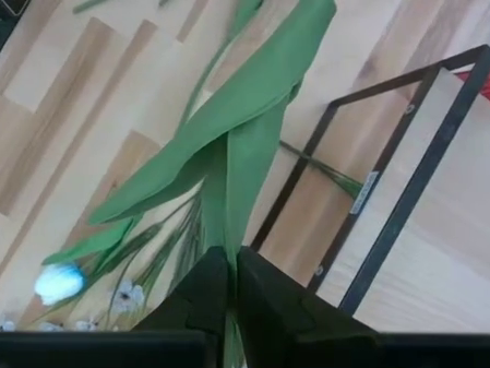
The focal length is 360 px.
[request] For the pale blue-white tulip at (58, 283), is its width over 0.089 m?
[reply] No
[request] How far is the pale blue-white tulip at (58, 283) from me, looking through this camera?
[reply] I'd say 33.0 cm.
